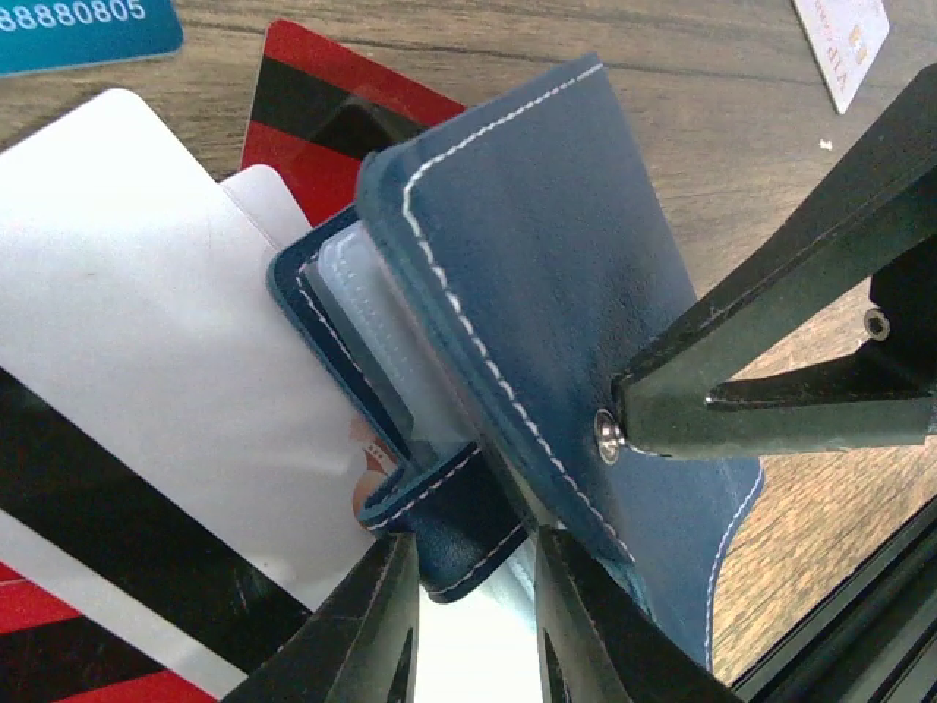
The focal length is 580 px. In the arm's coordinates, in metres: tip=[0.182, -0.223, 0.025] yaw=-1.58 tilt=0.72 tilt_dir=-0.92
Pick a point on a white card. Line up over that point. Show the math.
White card: at (144, 325)
Where the gripper would land: (478, 565)
Offset right in the picture: about -0.045 m
Offset up in the picture: about 0.041 m
Picture right, in the arm's axes = (cos(yaw), sin(yaw)) = (cos(-1.58), sin(-1.58)) = (-0.009, -1.000)
Picture up, in the arm's axes = (-sin(yaw), cos(yaw)) = (1.000, -0.009)
Move = offset right * picture right + offset up * picture up = -0.045 * (-0.009, -1.000) + 0.041 * (1.000, -0.009) = (0.041, 0.045) m
New position = tip + move = (0.182, -0.223) + (0.041, 0.045) = (0.223, -0.178) m
Distance to move = sqrt(0.041^2 + 0.045^2) = 0.061 m
Lined up before moving (within 0.02 m)? 0.061 >= 0.02, so no
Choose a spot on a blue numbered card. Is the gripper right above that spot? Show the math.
Blue numbered card: at (50, 35)
Where the gripper would land: (478, 565)
Offset right in the picture: about -0.056 m
Offset up in the picture: about 0.078 m
Picture right, in the arm's axes = (cos(yaw), sin(yaw)) = (cos(-1.58), sin(-1.58)) = (-0.009, -1.000)
Picture up, in the arm's axes = (-sin(yaw), cos(yaw)) = (1.000, -0.009)
Move = offset right * picture right + offset up * picture up = -0.056 * (-0.009, -1.000) + 0.078 * (1.000, -0.009) = (0.079, 0.055) m
New position = tip + move = (0.182, -0.223) + (0.079, 0.055) = (0.261, -0.168) m
Distance to move = sqrt(0.079^2 + 0.055^2) = 0.096 m
Lined up (within 0.02 m)? 0.096 >= 0.02, so no
